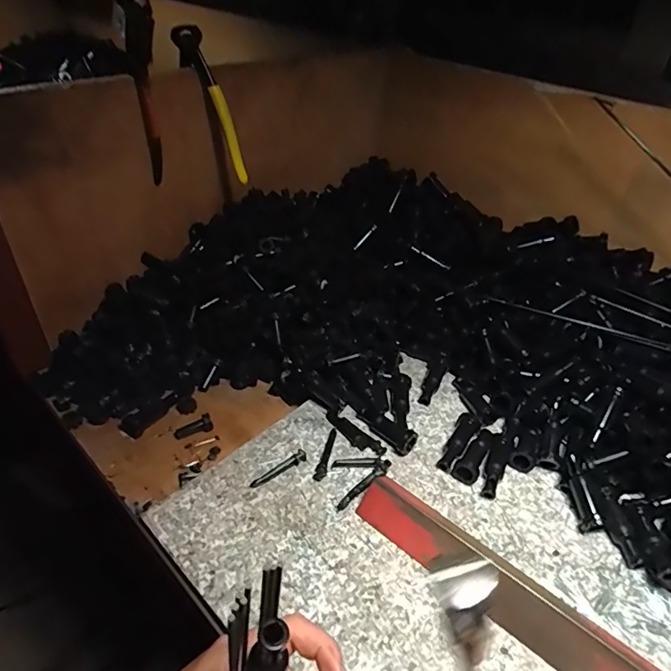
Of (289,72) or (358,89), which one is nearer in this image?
(289,72)

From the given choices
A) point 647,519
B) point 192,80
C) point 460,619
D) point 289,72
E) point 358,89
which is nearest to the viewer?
point 460,619

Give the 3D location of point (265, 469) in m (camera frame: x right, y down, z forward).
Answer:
(-0.066, 0.127, 0.460)

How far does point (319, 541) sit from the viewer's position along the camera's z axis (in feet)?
1.343

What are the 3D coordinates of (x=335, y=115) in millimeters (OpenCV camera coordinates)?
(-1, -327, 726)

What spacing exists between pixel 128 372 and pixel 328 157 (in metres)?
0.457

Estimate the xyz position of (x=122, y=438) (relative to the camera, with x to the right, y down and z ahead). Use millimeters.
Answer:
(-224, 108, 512)

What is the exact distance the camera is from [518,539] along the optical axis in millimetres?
425

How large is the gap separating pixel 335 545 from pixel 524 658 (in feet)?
0.519

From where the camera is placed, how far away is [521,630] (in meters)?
0.361

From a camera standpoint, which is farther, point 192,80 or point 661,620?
point 192,80

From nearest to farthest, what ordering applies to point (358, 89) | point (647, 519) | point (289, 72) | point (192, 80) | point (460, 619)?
point (460, 619), point (647, 519), point (192, 80), point (289, 72), point (358, 89)

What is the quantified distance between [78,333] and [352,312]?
32.9 centimetres

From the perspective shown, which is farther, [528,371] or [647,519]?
[528,371]

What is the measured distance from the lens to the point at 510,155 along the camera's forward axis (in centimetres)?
70.3

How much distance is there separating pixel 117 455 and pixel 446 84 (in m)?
0.663

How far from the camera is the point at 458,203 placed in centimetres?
73.5

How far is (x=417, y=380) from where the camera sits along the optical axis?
0.581 m

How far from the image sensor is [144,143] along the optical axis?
511 mm

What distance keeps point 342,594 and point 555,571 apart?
17.9cm

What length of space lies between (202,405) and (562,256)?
0.480m

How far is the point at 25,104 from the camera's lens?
42.2cm

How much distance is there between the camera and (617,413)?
1.533 feet
